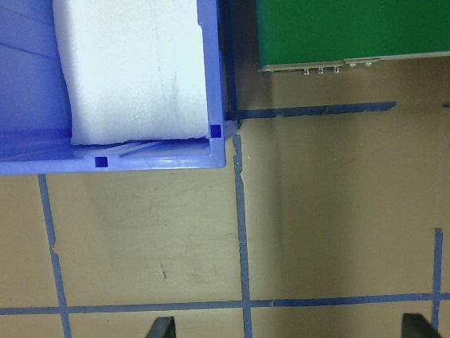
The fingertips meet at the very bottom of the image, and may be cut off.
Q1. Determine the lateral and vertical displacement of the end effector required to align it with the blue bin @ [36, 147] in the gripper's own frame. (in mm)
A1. 227 millimetres to the left, 79 millimetres up

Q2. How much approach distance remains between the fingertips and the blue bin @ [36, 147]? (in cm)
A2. ~20.3 centimetres

